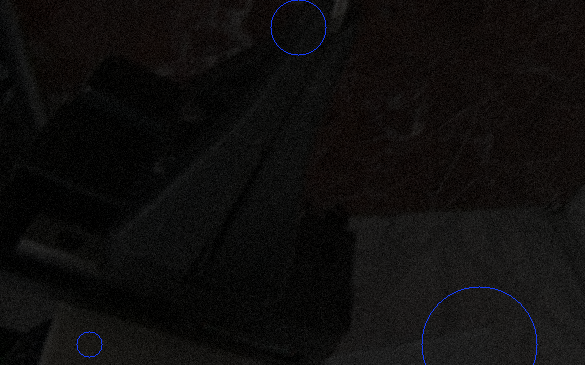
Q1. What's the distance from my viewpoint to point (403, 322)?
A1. 29.0 in

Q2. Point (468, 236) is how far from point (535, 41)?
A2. 15.3 in

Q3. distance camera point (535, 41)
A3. 20.1 in

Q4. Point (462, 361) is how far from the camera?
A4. 25.1 in

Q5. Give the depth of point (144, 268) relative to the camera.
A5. 5.8 in

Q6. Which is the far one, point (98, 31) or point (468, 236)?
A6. point (468, 236)

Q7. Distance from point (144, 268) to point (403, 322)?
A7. 25.5 in

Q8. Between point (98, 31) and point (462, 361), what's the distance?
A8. 20.9 in

